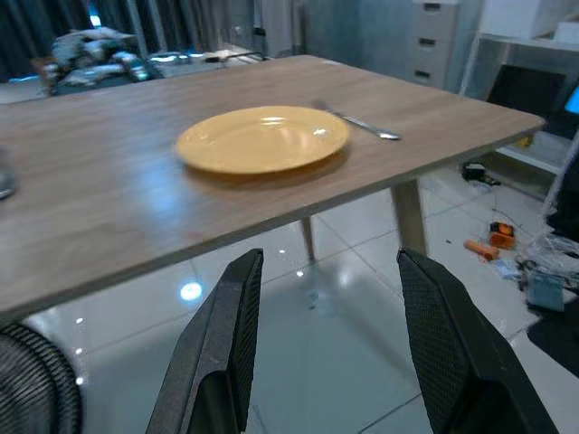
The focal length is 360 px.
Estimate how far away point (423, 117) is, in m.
0.470
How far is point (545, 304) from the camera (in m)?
1.059
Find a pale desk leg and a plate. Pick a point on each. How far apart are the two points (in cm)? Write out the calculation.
Pale desk leg: at (404, 193), depth ≈ 55.1 cm
Plate: at (244, 130), depth ≈ 46.3 cm
Gap across the image ≈ 24.4 cm
Depth gap = 55.1 − 46.3 = 8.8 cm
Distance = √(gap across the image² + depth gap²) = √(24.4² + 8.8²) = 25.9 cm
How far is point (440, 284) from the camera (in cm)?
8.3
